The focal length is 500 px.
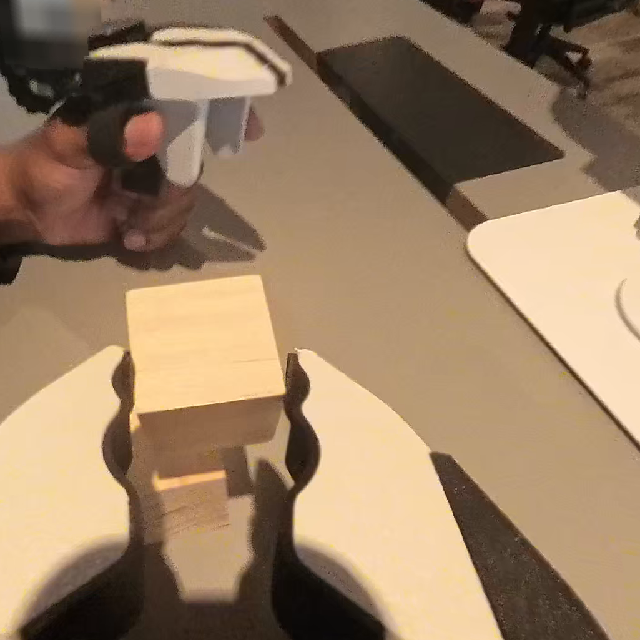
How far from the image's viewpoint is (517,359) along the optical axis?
29.8 cm

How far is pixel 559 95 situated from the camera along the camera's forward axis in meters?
0.512

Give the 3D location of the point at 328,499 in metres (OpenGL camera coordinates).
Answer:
(0.001, -0.029, -0.079)

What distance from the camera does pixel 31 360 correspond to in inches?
10.36

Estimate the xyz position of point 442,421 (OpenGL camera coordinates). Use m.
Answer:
(0.057, -0.053, -0.265)

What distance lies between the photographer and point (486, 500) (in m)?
0.085

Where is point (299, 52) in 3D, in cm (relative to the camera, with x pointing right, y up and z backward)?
(-3.1, 27.4, -57.7)

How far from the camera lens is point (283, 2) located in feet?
2.183

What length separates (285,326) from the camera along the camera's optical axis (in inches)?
11.79

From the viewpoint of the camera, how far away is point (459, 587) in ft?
0.224

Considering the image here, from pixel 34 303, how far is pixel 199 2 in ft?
1.744

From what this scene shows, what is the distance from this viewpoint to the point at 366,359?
287 millimetres

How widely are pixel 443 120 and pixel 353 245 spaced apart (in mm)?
181

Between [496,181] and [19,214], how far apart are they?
0.333m

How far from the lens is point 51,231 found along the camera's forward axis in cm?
30.4
